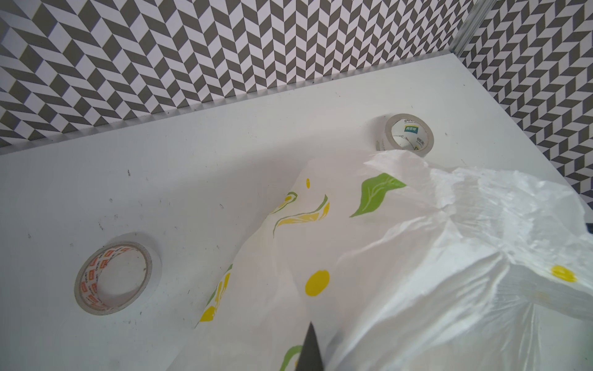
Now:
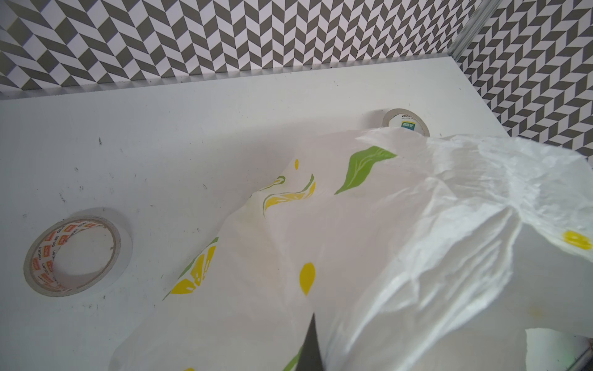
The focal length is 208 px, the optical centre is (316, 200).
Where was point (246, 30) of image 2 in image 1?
[250, 56]
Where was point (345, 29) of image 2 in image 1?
[343, 42]
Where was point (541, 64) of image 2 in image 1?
[548, 52]
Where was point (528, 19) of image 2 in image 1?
[531, 8]
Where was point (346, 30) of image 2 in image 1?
[344, 42]
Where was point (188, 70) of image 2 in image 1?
[200, 99]
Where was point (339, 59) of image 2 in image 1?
[340, 70]
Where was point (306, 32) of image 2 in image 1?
[306, 50]
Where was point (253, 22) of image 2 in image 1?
[256, 48]
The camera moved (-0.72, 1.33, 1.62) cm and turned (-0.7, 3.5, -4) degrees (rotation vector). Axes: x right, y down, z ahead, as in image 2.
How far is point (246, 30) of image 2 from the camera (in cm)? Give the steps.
In image 1: (250, 56)
Lens distortion: small, but non-square pixels can throw off triangulation
Depth by eye ≈ 40.0 cm
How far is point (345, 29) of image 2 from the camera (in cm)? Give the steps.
In image 1: (343, 42)
Lens distortion: small, but non-square pixels can throw off triangulation
Depth by eye ≈ 47.7 cm
